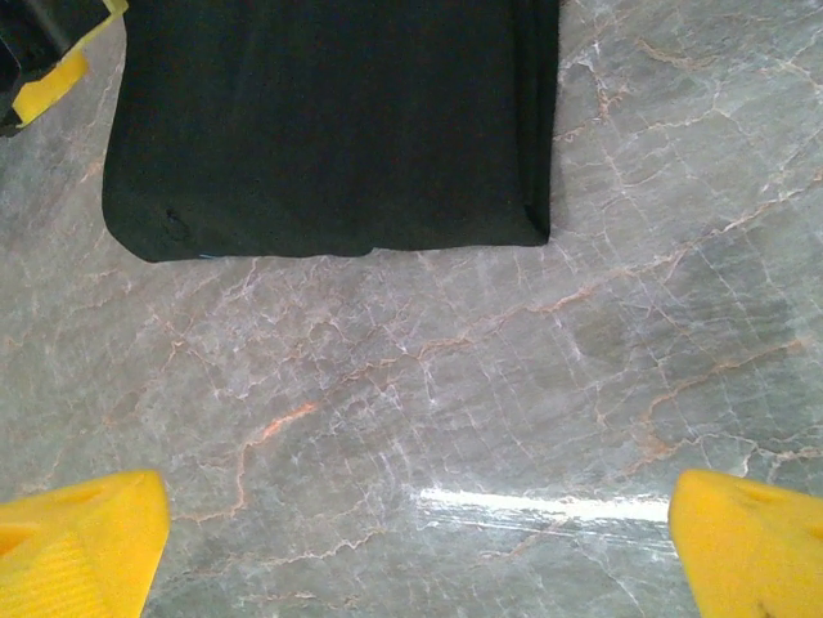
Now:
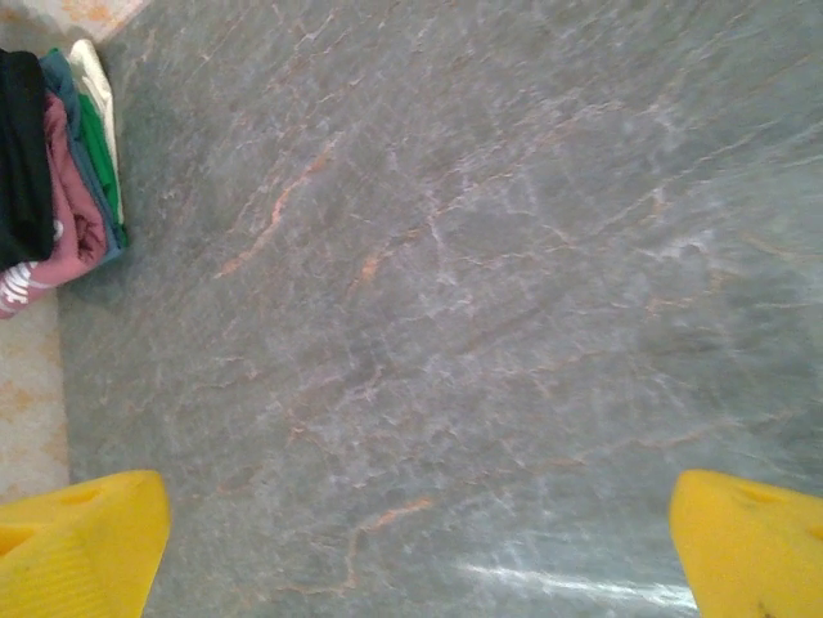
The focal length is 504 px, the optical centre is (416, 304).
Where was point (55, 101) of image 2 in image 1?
out of view
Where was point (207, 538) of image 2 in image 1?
[99, 475]
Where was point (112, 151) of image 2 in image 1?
out of view
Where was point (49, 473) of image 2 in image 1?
out of view
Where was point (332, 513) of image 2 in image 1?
[218, 430]
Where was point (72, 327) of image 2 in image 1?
out of view
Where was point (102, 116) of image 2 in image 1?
out of view
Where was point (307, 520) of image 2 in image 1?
[195, 442]
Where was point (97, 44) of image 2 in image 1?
out of view
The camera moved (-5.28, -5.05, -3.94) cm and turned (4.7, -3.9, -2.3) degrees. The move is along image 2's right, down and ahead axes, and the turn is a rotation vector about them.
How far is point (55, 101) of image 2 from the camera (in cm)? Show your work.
Same point in image 1: out of view, so can't triangulate
Estimated depth ≈ 51.0 cm
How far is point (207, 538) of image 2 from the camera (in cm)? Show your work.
Same point in image 1: (99, 475)
Lens distortion: small
Corrected for the turn = (99, 475) rotated by (-4.7, 3.9, 2.3) degrees = (129, 502)
Parallax in x = 129 − 207 = -78 px
Pixels from centre = 129 − 416 = -287 px
Depth = (focal length × move right − pixels from centre × move ahead) / parallax = (504 × (-5.28) − (-287) × (-3.94)) / (-78) = (-2661.12 − 1130.78) / (-78) = -3791.9 / (-78) = 48.6 cm
